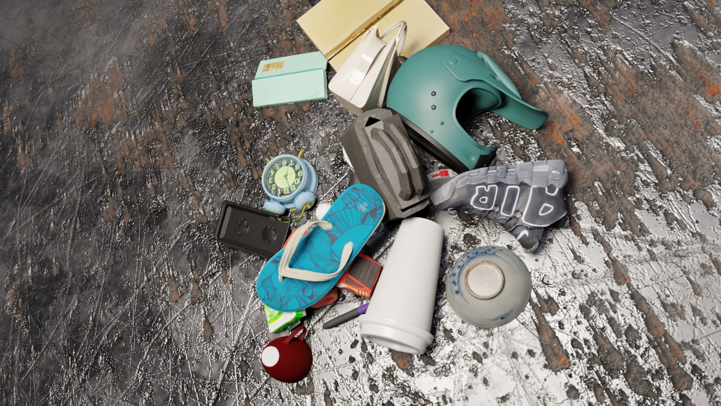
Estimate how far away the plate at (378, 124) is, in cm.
109.3
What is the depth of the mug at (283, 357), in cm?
96.5
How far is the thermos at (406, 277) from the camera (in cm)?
91.7
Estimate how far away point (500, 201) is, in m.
0.841
